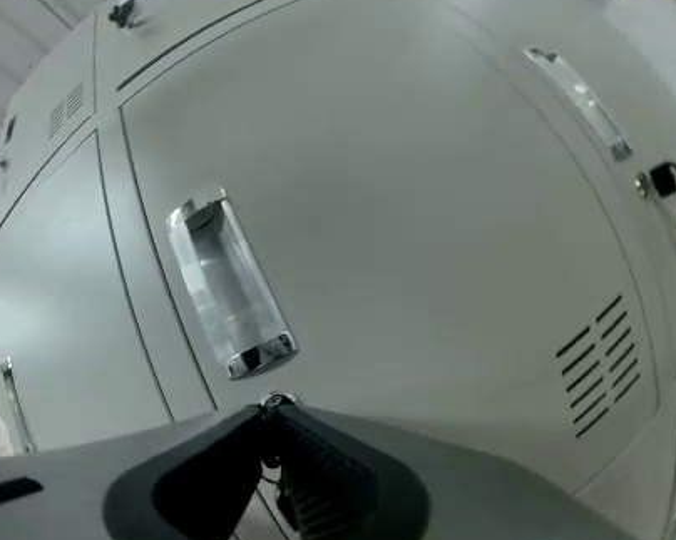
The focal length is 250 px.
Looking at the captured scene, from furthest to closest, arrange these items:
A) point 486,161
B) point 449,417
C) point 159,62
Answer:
point 159,62
point 486,161
point 449,417

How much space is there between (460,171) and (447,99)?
5.2 centimetres

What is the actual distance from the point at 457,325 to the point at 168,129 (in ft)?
0.731

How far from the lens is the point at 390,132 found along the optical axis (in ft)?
0.462

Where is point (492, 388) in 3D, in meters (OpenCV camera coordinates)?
(0.081, 0.058, 0.119)

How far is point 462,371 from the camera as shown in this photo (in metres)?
0.120

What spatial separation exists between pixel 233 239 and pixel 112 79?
0.840 ft

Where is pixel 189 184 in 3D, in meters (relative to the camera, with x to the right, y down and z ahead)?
(-0.090, -0.056, 0.138)

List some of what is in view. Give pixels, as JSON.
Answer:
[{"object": "small locker key", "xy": [275, 412]}, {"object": "handle", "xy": [584, 101]}]

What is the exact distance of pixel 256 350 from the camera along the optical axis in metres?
0.120

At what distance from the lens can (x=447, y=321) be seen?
4.87 inches

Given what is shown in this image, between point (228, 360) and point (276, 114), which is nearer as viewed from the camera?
point (228, 360)

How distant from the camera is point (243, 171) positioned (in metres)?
0.138

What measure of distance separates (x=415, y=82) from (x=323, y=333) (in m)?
0.164

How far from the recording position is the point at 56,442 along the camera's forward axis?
10.4 cm

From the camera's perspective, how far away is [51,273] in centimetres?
13.0

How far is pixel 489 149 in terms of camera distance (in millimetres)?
139

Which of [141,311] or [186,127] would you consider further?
[186,127]
